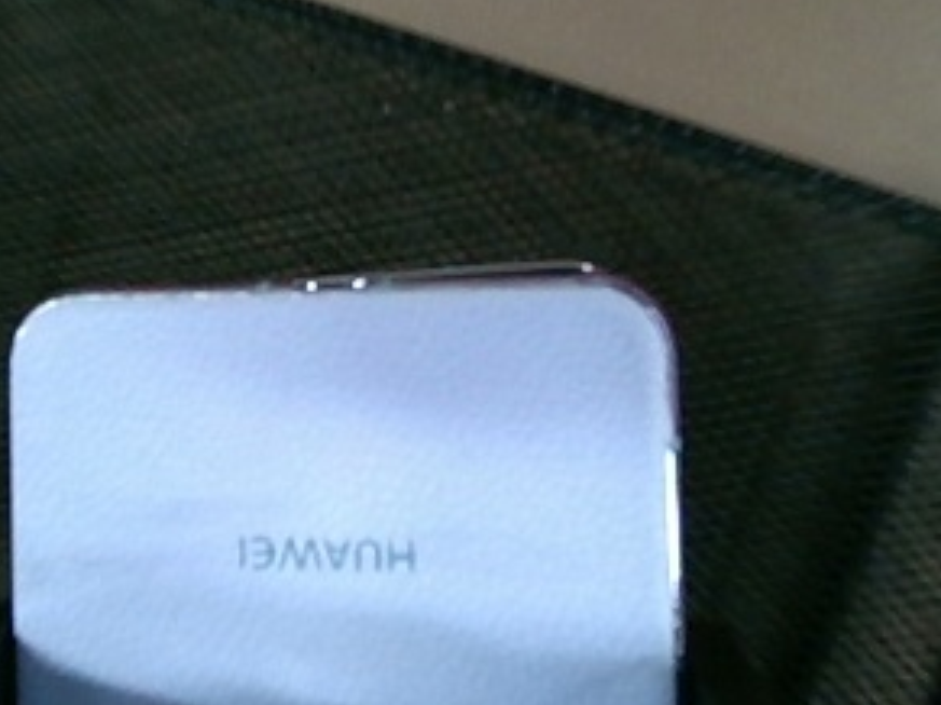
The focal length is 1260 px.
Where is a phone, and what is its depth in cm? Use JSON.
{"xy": [344, 583], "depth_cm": 14.0}
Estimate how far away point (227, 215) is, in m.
0.274
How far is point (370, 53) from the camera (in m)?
0.266
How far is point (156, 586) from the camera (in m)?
0.142
